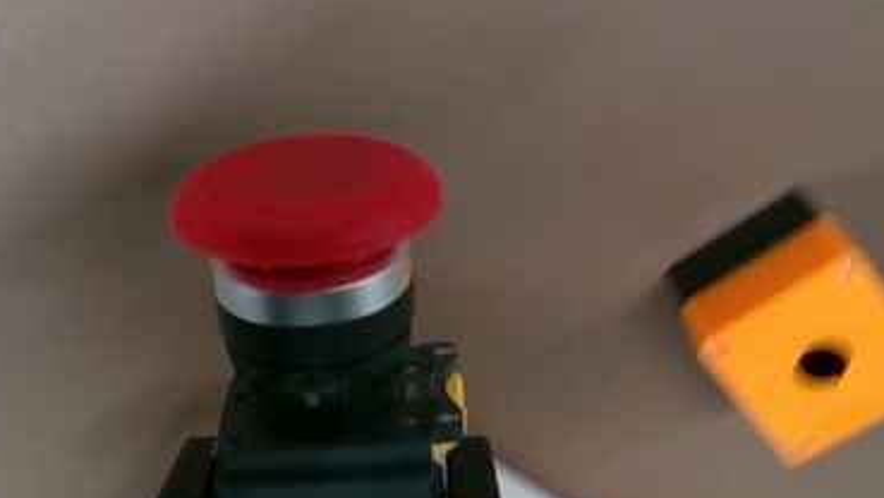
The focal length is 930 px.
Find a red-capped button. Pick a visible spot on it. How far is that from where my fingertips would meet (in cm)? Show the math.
Where the fingertips would meet: pixel (335, 484), depth ≈ 16.4 cm
Red-capped button: pixel (307, 214), depth ≈ 12.5 cm
Ahead = object depth - fingertip depth = 12.5 - 16.4 = -3.9 cm
Right of the fingertips ≈ -0.1 cm
Down from the fingertips ≈ -5.1 cm
Distance = sqrt(ahead^2 + right^2 + down^2) = sqrt((-3.9)^2 + (-0.1)^2 + (-5.1)^2) = 6.4 cm
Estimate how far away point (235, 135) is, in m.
0.418
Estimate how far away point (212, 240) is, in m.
0.126
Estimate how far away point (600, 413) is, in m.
0.468
